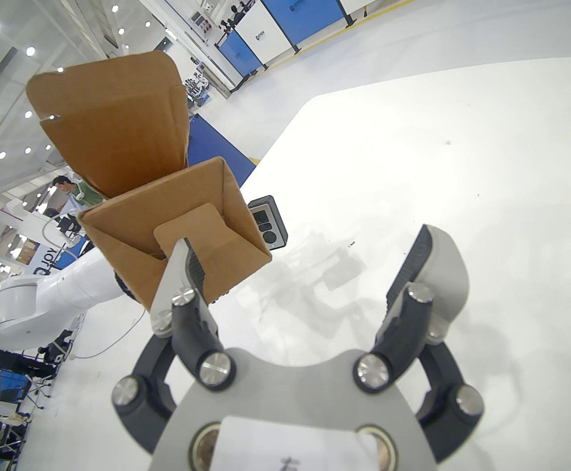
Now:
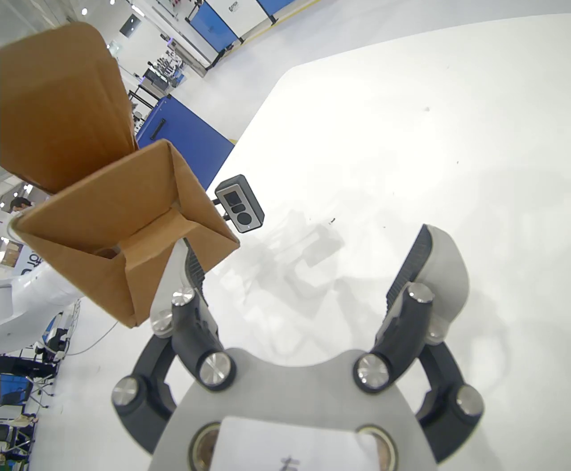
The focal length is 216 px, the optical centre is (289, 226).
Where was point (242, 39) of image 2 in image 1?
[266, 66]
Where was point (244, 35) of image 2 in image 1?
[268, 62]
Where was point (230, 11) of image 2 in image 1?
[257, 40]
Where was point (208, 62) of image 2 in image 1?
[233, 85]
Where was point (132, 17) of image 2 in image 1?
[165, 39]
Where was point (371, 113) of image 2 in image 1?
[393, 144]
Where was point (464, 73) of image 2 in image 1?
[484, 112]
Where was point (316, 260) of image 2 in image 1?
[336, 282]
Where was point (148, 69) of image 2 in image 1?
hidden
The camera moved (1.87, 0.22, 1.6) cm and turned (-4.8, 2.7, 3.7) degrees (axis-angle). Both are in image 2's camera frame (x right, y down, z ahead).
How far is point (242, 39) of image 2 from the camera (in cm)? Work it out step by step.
Same point in image 1: (266, 66)
Lens distortion: too large to triangulate
Depth: about 441.6 cm
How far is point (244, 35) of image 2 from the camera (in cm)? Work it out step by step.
Same point in image 1: (268, 62)
Lens distortion: too large to triangulate
Depth: about 446.2 cm
